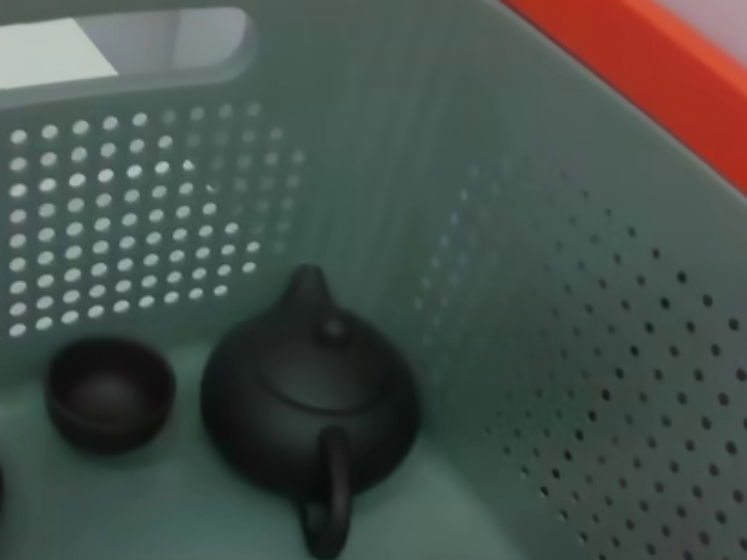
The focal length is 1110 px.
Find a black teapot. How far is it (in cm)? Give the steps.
Location: (307, 393)
Edges: (237, 327), (380, 480)
Apparent span = sqrt((380 - 237)**2 + (480 - 327)**2) = 209 px
True span ~ 8.2 cm
Distance from the camera = focal length * true span / apparent span = 1110 * 8.2 / 209 = 43.6 cm
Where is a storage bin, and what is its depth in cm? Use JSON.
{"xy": [593, 548], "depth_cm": 39.1}
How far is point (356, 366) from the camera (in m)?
0.418
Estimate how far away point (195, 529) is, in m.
0.413
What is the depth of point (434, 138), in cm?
41.1
